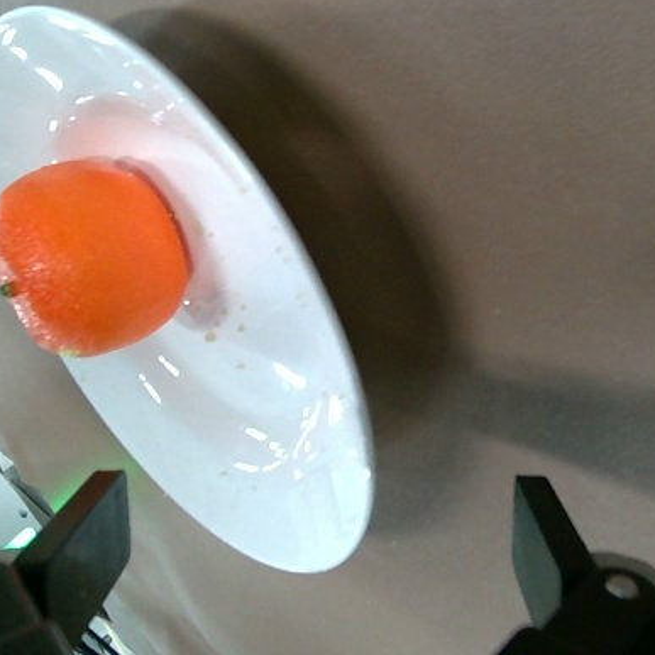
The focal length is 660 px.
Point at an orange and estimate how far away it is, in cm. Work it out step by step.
Pixel: (90, 258)
Edges: (44, 165), (133, 342)
Span in pixels = sqrt((133 - 44)**2 + (342 - 165)**2) = 198 px
True span ~ 6.7 cm
Distance = focal length * true span / span in pixels = 660 * 6.7 / 198 = 22.3 cm
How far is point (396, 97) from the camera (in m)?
0.158
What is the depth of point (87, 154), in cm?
24.6
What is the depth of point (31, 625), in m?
0.091
